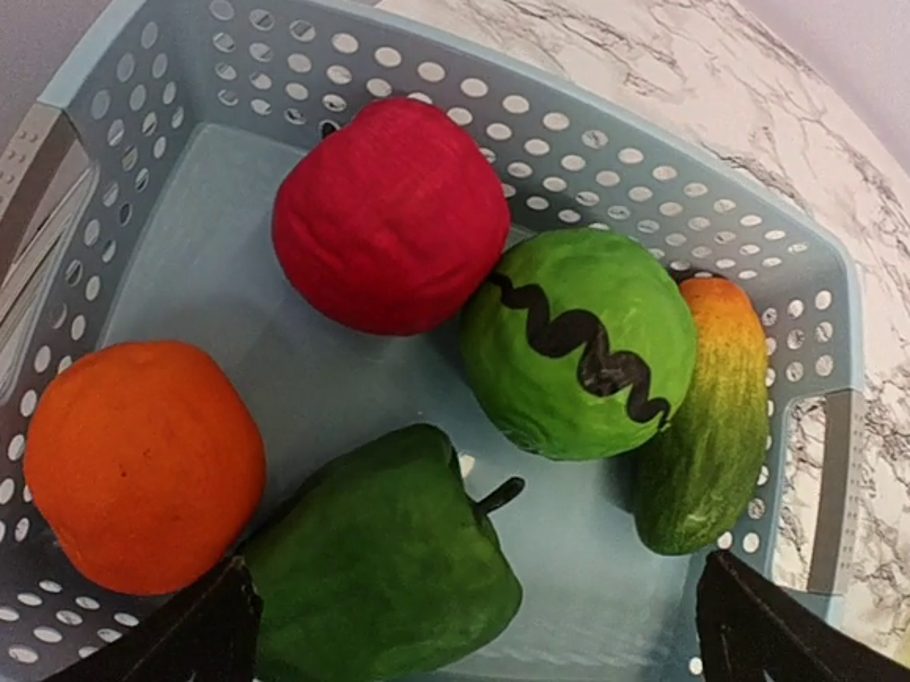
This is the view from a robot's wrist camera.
Question: In a list sorted by increasing x-coordinate, would an object exactly at the image centre come before or after the light blue basket near x=212, y=73?
Answer: After.

Question: If only the left half of the picture were kept, would the part of the light blue basket near x=212, y=73 be cropped out?
Answer: No.

